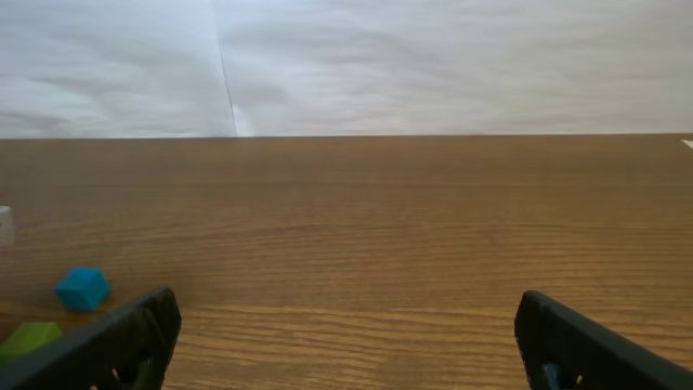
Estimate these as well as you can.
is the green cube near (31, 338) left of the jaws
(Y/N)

Y

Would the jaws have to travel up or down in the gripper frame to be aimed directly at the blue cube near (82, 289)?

Down

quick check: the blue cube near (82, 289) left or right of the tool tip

Left

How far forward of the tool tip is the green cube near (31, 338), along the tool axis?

About 4.1 in

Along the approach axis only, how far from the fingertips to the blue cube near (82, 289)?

About 6.2 in

